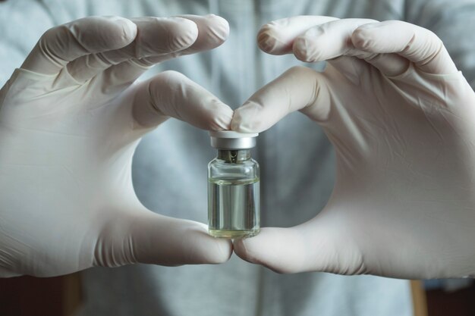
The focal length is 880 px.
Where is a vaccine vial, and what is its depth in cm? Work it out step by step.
Pixel: (233, 186)
Edge pixels: (232, 131), (234, 238)
Size in pixels = √((234 - 232)² + (238 - 131)²) = 107 px
Physical size ≈ 5.2 cm
Depth = focal length · physical size / size in pixels = 880 · 5.2 / 107 = 42.8 cm
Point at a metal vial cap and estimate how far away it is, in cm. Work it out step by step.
Pixel: (232, 139)
Edge pixels: (211, 139), (255, 141)
Size in pixels = √((255 - 211)² + (141 - 139)²) = 44 px
Physical size ≈ 2.0 cm
Depth = focal length · physical size / size in pixels = 880 · 2.0 / 44 = 40.0 cm
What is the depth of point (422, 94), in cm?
42.3
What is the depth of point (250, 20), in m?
0.520
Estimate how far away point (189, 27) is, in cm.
38.7
